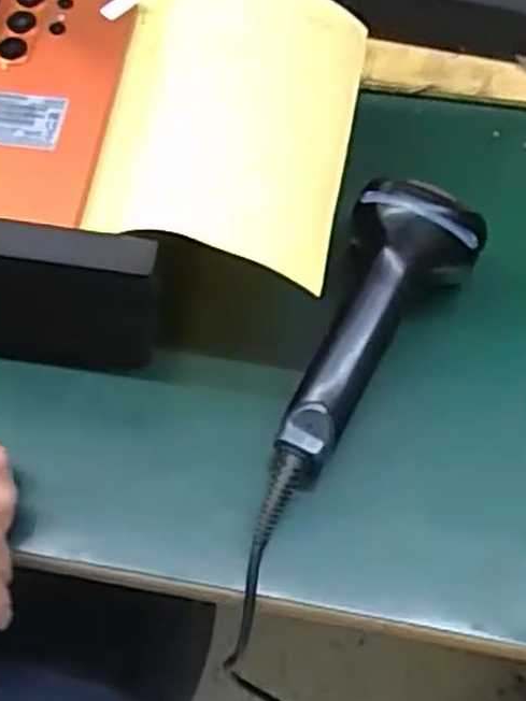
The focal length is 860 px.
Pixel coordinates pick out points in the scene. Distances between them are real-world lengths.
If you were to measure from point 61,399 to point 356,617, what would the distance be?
19.0 cm

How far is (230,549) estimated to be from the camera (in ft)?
1.467

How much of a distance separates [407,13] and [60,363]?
311 millimetres

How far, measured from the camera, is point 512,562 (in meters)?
0.437

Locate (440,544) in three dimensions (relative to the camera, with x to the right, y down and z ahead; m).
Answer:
(0.088, 0.097, 0.441)

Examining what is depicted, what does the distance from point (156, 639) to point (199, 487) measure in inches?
14.55

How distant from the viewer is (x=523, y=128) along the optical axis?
0.557 m

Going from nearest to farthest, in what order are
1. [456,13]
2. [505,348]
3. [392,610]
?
1. [392,610]
2. [505,348]
3. [456,13]

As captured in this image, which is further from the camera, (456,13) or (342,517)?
(456,13)

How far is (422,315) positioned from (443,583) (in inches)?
5.66

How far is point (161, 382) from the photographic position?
0.464 metres

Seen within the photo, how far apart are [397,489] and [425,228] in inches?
5.27

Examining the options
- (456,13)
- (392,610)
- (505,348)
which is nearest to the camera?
(392,610)

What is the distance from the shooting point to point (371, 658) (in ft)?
3.546

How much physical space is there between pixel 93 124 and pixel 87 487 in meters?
0.194

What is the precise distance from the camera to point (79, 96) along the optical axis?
449 mm

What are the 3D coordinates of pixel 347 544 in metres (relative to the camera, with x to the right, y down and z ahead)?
(0.042, 0.098, 0.438)

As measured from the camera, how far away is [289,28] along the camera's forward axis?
0.475 metres

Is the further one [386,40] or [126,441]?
[386,40]

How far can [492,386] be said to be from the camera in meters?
0.474

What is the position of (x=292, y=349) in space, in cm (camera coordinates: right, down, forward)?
(1.5, 0.0, 47.2)

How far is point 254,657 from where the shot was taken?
3.629ft
